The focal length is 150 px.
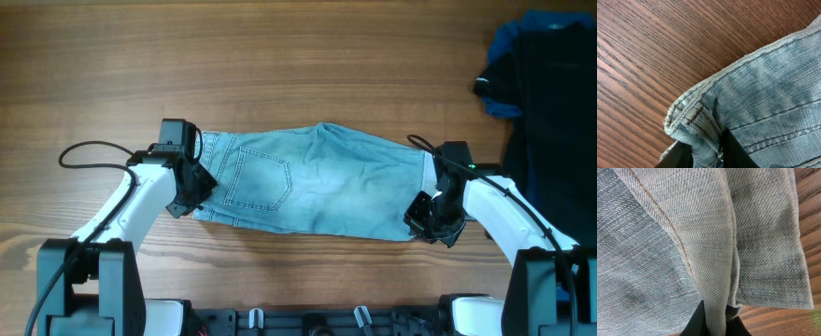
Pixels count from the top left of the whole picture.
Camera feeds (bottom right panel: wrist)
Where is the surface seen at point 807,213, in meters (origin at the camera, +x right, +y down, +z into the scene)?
(0.041, -0.016, 0.061)

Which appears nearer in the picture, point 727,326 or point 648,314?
point 727,326

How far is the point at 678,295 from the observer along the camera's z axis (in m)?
0.095

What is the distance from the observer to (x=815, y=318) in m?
0.108

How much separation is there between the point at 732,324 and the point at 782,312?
0.064m

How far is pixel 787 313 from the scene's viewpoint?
10.8 centimetres

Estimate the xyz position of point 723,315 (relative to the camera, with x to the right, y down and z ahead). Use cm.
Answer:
(0.7, 2.9, 7.0)

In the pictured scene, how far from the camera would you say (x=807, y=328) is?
118mm

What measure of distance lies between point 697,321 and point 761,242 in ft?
0.145

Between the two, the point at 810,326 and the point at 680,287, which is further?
the point at 810,326

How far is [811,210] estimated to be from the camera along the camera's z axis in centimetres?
6.0

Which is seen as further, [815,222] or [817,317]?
[817,317]

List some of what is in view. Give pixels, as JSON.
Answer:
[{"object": "hem fabric", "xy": [757, 238]}]

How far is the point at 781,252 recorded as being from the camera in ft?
0.214

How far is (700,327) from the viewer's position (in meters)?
0.062

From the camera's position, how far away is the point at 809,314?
10.6 centimetres

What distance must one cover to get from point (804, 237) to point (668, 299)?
0.085 metres
